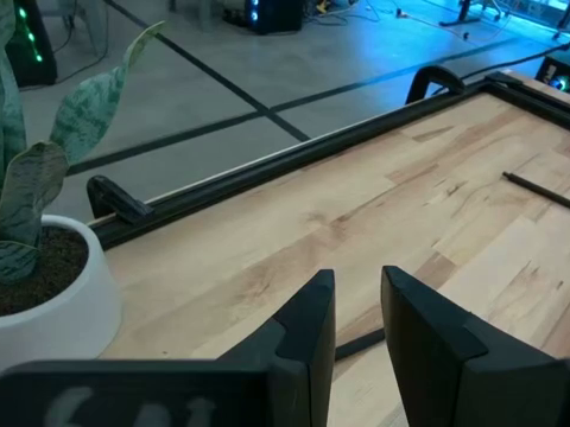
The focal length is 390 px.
the spot at pixel (339, 229) z-depth:
418 millimeters.
est. distance the spot at pixel (430, 203) to the spot at pixel (263, 336):
439 millimeters.
depth at the spot at pixel (263, 336):
67 millimeters.
camera range to the spot at pixel (409, 36):
3750 millimeters.
